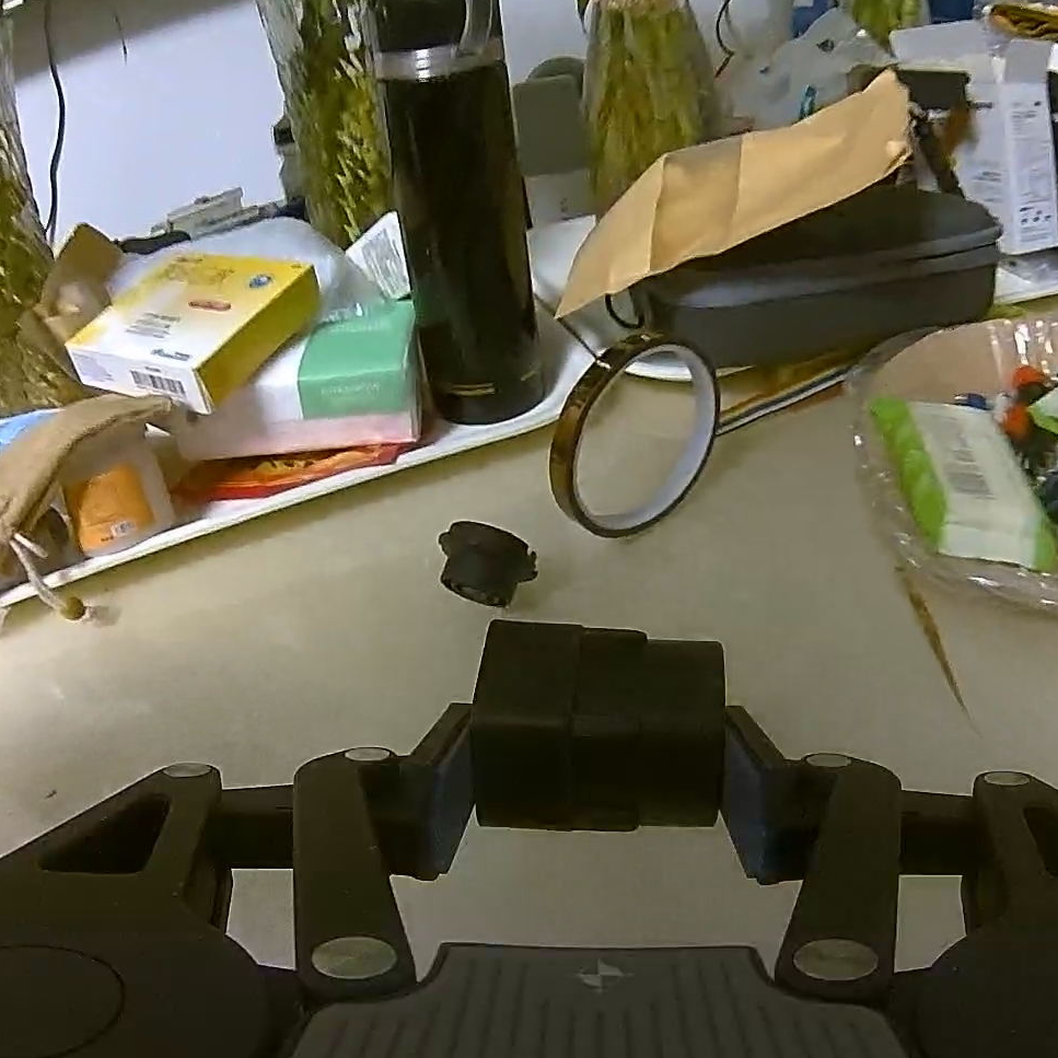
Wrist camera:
- Which side of centre would the brown envelope appear on in a copy of this photo wrongly mirrored left-to-right once, left or right? Return JSON.
- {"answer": "left"}
- Suppose a fan blew on the black case near <817, 283> from the side that faces the centre of the picture. Which way would it get pushed, right or left? Return JSON.
- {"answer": "right"}
- If the black flask's image x-coordinate (increasing rightward) were mistakenly reported using the brown envelope's, would the value be too small or too large? Return JSON.
- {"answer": "too large"}
- If the robot collected items in top-down order as shown in the photo, which of the black flask or the small black cap near <487, 565> would be collected earlier? Return JSON.
- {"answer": "the black flask"}
- To move the black case near <817, 283> away from the middle of the image, do I slide it right or left? Return JSON.
- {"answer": "right"}
- Starting at the camera, which would the arm touch after the shorter straight move, the brown envelope or the black block near <599, 732>? Return JSON.
- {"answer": "the black block"}
